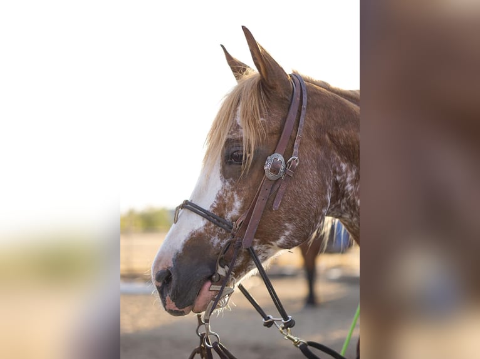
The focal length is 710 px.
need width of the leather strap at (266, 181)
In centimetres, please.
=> 2.8 cm
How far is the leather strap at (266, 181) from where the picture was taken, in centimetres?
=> 158.8 cm
